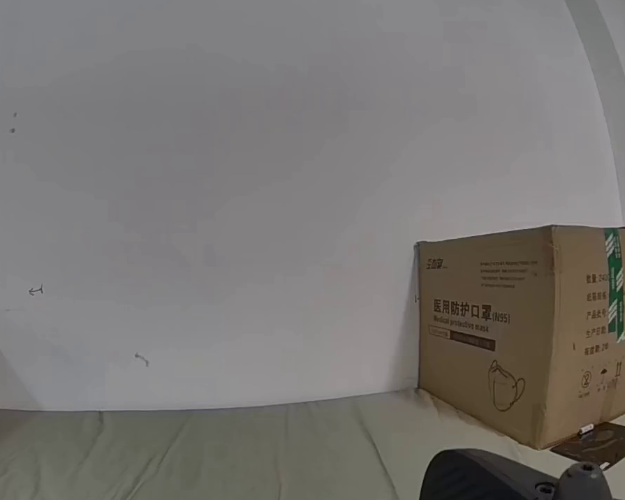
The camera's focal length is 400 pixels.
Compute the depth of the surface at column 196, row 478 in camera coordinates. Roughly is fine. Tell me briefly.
Roughly 683 millimetres from the viewpoint.
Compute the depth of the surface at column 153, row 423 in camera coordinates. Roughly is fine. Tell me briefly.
Roughly 965 millimetres from the viewpoint.
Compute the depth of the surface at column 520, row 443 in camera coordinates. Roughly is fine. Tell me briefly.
Roughly 832 millimetres from the viewpoint.
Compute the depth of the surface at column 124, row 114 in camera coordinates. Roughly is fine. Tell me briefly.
Roughly 1121 millimetres from the viewpoint.
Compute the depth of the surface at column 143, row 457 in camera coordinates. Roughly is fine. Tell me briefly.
Roughly 748 millimetres from the viewpoint.
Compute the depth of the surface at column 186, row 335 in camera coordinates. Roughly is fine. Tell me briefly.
Roughly 1137 millimetres from the viewpoint.
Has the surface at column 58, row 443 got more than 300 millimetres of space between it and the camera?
yes
